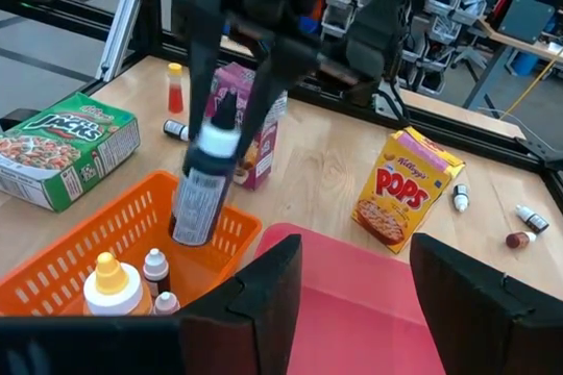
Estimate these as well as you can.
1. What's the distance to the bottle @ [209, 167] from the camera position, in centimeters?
approx. 21.7 cm
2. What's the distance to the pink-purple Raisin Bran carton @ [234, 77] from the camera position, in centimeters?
approx. 33.2 cm
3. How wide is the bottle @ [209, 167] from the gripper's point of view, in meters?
approx. 0.032 m
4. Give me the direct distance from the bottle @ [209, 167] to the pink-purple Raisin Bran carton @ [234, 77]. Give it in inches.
approx. 5.9 in
